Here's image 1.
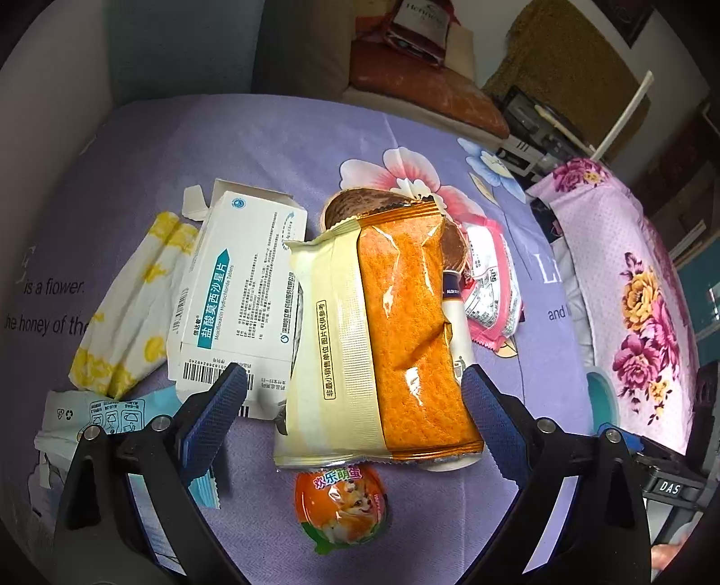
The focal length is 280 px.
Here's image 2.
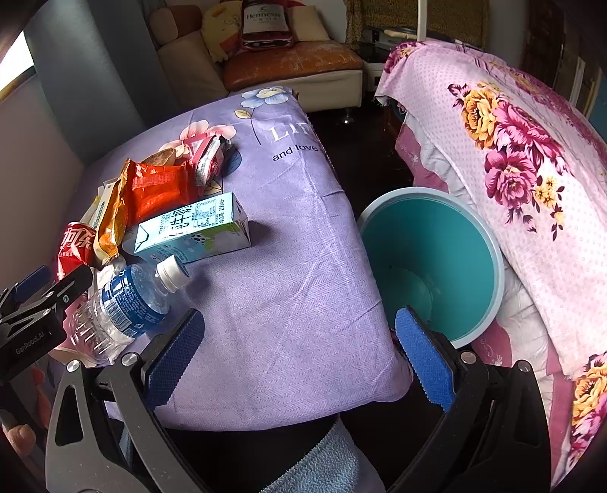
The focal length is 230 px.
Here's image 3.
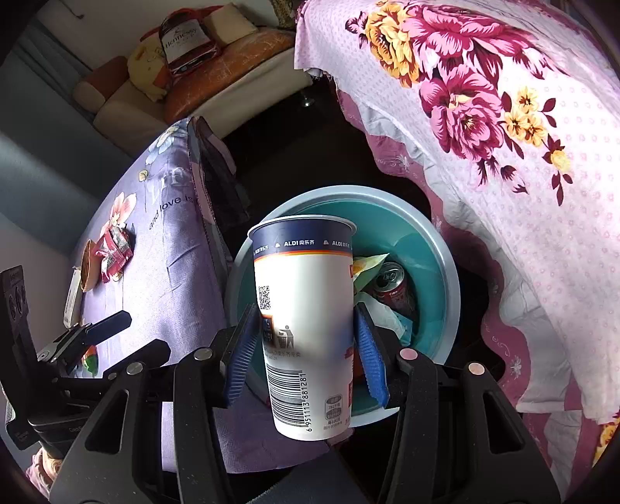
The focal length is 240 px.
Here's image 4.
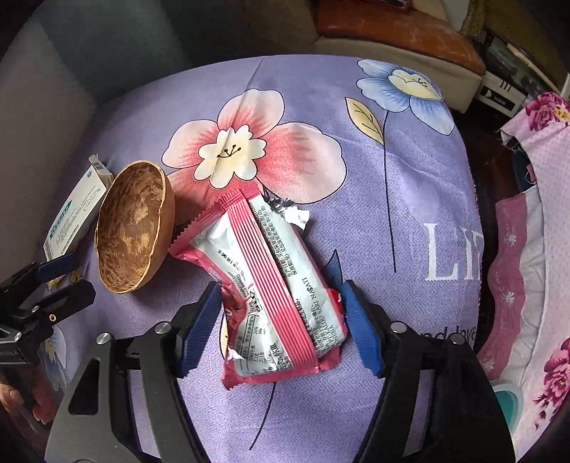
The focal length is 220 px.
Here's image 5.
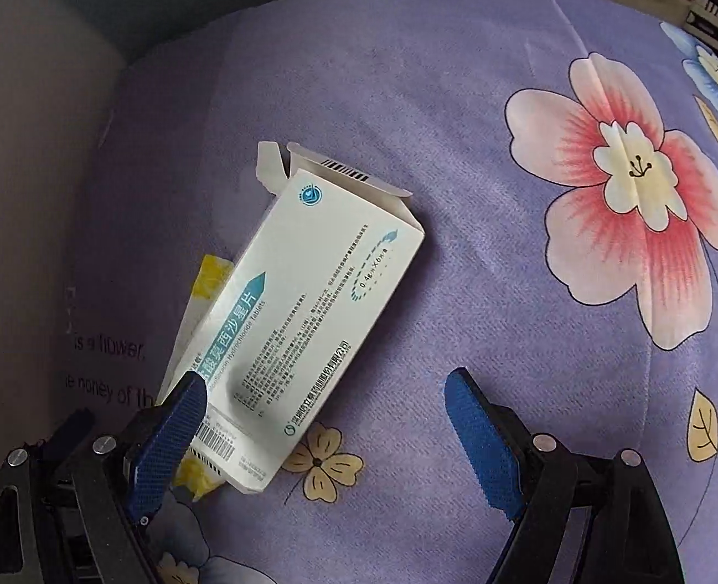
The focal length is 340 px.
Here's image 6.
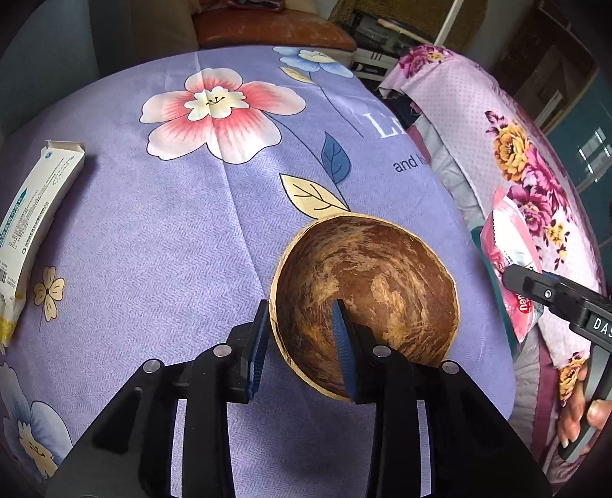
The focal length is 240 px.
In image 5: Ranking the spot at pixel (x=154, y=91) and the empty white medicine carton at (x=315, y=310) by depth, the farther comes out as the spot at pixel (x=154, y=91).
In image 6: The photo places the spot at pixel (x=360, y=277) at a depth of 14.0cm.
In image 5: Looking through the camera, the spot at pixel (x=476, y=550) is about 12.0cm away.
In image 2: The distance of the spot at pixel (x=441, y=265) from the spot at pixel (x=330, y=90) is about 91.9cm.
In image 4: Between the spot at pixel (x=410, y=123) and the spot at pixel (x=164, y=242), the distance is 20.8cm.
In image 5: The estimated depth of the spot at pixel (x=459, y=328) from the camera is 14.0cm.
